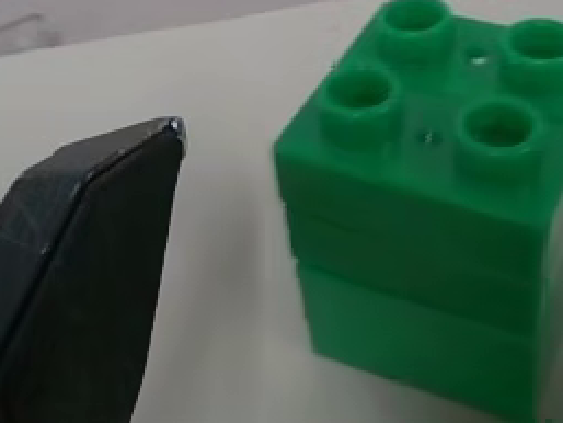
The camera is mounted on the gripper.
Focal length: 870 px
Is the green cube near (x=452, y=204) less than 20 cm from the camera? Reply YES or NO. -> YES
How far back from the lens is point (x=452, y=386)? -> 11.0 cm
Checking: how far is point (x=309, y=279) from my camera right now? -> 10.8 cm
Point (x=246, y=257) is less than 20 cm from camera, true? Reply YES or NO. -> YES
